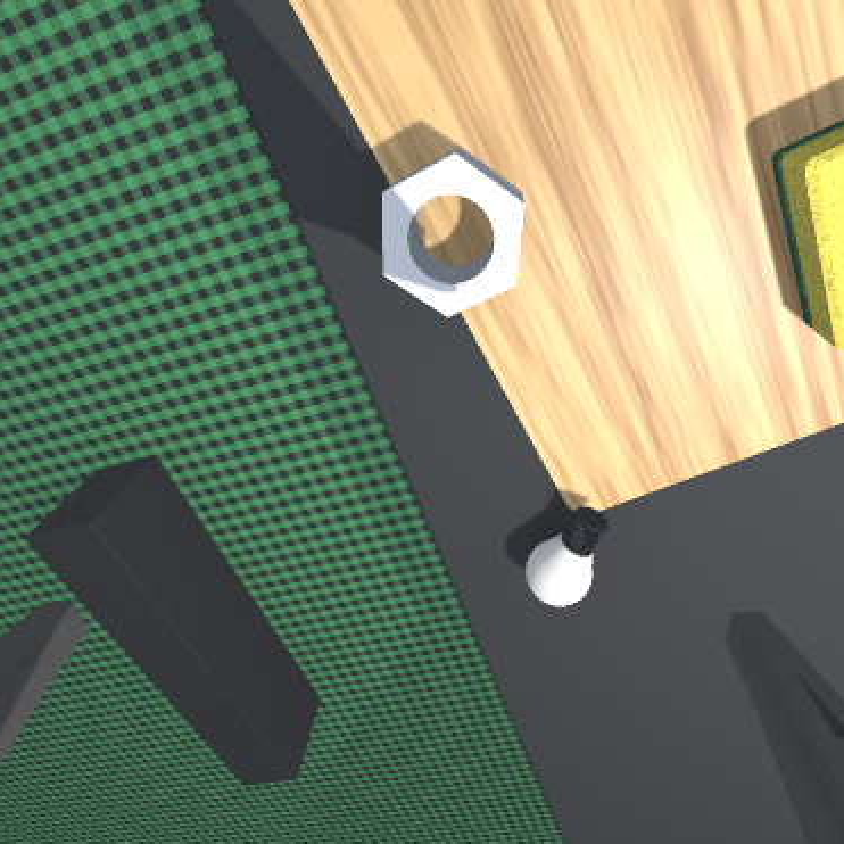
Quick check: fingertips to the spot at pixel [608, 42], along the approach axis, how far? Give it in mm. -> 121 mm
Does the nut at pixel [422, 265] lie closer than 300 mm to the tips of the claw? Write 1 for yes and 0 for no. -> 1
Quick check: the spot at pixel [462, 556] or the bulb at pixel [567, 560], which is closer to the claw? -> The bulb at pixel [567, 560]
Is the spot at pixel [515, 663] right of the gripper or left of it? -> Right
The spot at pixel [608, 42] is the target. How far do I shift sideways and vertically to align? Give it in mm. -> Right by 46 mm / up by 84 mm
Would moving the gripper 180 mm in its pointing direction leave it still before the spot at pixel [515, 663]? Write 1 for yes and 0 for no. -> 0
